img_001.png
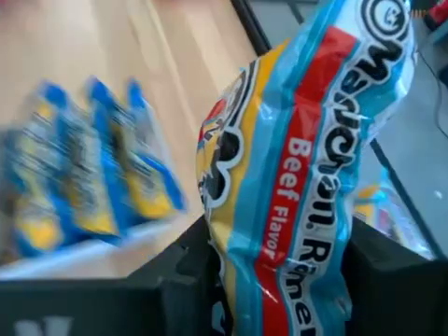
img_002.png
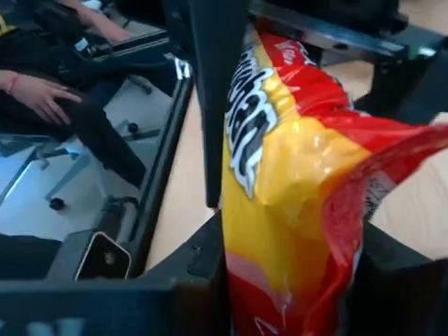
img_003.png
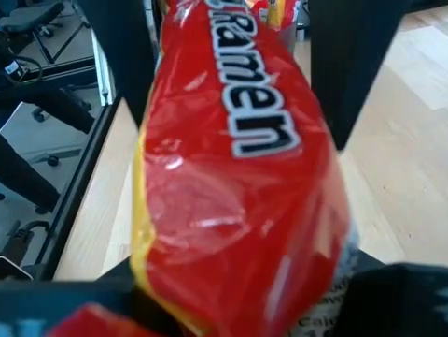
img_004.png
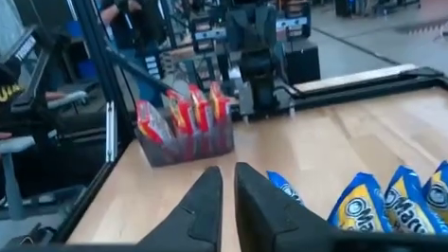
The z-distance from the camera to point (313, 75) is 106.3 inches.
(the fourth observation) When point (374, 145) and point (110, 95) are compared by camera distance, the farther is point (110, 95).
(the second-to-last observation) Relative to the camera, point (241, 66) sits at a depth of 3.0 inches.
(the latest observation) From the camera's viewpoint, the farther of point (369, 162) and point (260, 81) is point (260, 81).
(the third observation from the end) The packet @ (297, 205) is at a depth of 2.1 inches.
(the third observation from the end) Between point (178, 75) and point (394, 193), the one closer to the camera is point (394, 193).
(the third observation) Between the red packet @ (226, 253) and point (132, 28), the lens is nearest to the red packet @ (226, 253).
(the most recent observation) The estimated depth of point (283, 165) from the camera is 20.9 inches.
